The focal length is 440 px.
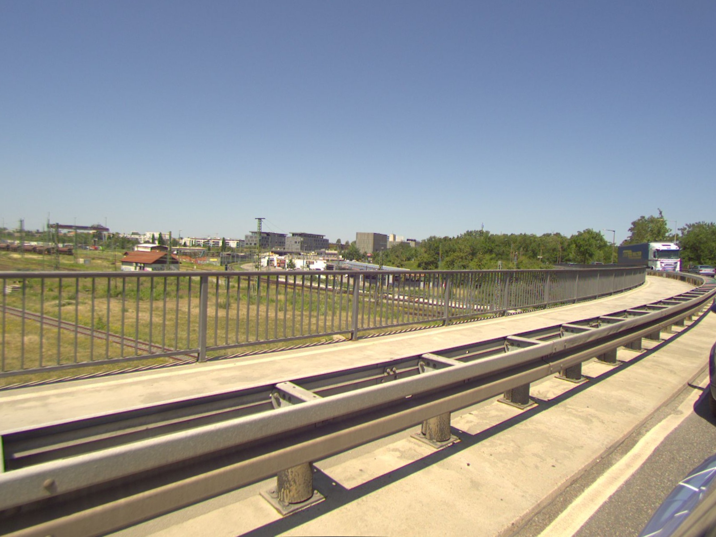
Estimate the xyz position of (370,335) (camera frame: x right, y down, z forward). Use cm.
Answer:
(132, 725, 5025)

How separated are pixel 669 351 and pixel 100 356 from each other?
38.3 meters

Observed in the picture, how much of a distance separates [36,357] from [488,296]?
3751 centimetres

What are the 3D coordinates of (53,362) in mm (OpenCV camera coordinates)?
(-23172, 6883, 32740)

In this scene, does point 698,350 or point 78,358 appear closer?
point 698,350

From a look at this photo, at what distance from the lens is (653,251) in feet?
189

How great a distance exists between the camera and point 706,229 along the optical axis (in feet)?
251

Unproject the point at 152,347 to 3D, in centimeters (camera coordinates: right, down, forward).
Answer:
(-1940, 717, 4108)

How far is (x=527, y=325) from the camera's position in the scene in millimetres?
8718

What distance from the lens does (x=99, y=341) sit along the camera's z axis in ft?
134

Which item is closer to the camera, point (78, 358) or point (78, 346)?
point (78, 358)

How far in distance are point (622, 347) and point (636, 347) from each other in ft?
0.67

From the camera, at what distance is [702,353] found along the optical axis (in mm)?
7294

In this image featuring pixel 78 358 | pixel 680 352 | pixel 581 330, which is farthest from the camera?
pixel 78 358

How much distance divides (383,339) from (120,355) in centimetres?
2551

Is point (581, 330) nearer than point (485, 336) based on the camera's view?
Yes

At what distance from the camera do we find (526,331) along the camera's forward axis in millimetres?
8008

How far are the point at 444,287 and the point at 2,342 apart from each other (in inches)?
1771

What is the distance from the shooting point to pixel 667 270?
44.2 metres

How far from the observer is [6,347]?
120 ft

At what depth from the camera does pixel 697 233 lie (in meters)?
78.2

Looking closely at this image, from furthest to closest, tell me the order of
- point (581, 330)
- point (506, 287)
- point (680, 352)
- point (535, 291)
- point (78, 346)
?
point (78, 346), point (535, 291), point (506, 287), point (680, 352), point (581, 330)

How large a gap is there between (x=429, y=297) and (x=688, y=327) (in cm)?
581
